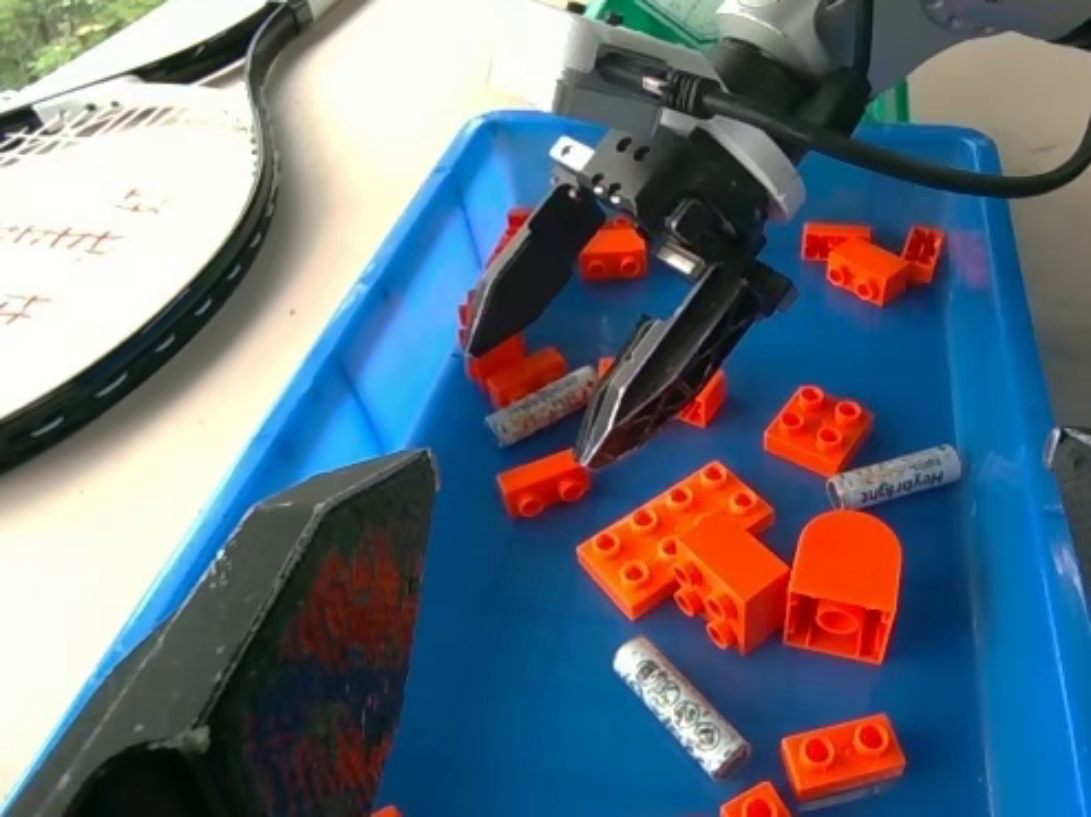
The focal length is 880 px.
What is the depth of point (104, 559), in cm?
30.0
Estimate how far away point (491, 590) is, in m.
0.278
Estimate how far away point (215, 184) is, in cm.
46.3
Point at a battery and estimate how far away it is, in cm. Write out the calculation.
Location: (679, 705)
Edge pixels: (624, 645), (736, 767)
Size in pixels = sqrt((736 - 624)**2 + (767 - 645)**2) = 166 px
True size ~ 4.5 cm
Depth = focal length * true size / size in pixels = 880 * 4.5 / 166 = 23.9 cm
